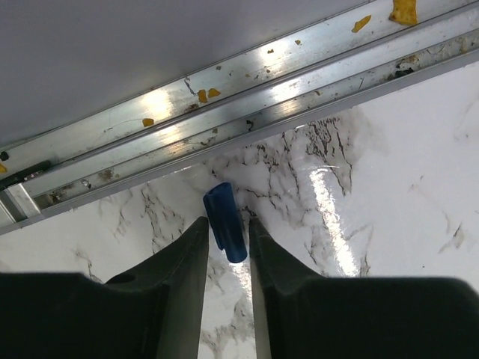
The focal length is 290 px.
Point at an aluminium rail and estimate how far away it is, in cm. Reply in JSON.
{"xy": [247, 97], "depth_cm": 15.5}
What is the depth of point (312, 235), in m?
0.157
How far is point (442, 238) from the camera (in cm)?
15.7
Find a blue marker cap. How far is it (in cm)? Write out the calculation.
Location: (221, 203)
Edge pixels: (212, 229), (242, 219)
Size in the image = √((242 - 212)² + (229 - 219)²) = 32 px
Physical size ≈ 1.5 cm
Depth = focal length × physical size / size in the image = 290 × 1.5 / 32 = 13.6 cm
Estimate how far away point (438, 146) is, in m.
0.140
